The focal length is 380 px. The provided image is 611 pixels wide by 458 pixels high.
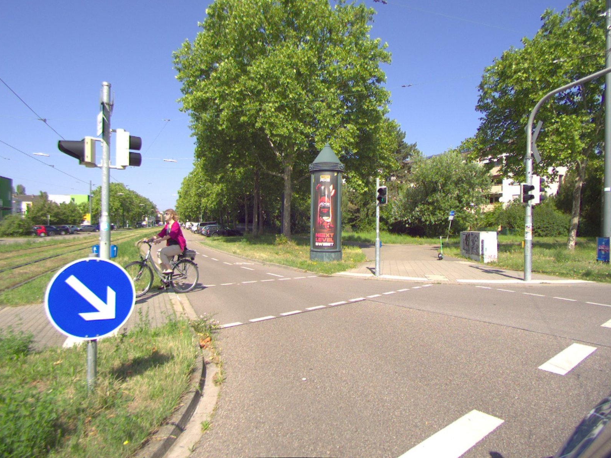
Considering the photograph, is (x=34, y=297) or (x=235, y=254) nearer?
(x=34, y=297)

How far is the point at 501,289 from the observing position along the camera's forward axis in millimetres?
9910

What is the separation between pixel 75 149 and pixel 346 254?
1661cm

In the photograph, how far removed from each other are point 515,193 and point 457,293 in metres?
55.0

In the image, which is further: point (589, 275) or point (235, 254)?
point (235, 254)

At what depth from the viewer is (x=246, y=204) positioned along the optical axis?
63.6 meters

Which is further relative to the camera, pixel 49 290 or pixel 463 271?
pixel 463 271

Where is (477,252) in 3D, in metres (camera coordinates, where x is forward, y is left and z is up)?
(18.76, -8.41, -1.09)

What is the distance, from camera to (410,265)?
16294 millimetres

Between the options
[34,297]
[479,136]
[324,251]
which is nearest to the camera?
[34,297]

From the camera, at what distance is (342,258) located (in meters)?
17.6

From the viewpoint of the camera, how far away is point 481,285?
10591 millimetres

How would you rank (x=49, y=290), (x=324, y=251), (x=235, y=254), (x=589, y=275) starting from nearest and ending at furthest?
1. (x=49, y=290)
2. (x=589, y=275)
3. (x=324, y=251)
4. (x=235, y=254)

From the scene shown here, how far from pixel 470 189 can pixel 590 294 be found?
107 feet

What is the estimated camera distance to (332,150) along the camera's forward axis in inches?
794

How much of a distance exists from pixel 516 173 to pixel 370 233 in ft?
55.5

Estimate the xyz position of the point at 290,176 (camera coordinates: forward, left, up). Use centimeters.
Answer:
(2450, 98, 327)

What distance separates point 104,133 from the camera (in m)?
6.05

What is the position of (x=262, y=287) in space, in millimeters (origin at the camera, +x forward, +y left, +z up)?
(9470, 1081, -1421)

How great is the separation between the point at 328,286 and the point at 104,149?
6.19m

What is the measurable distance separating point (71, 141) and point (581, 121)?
67.3ft

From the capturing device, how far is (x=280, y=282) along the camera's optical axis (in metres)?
10.7

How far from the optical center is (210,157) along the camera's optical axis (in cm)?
2686
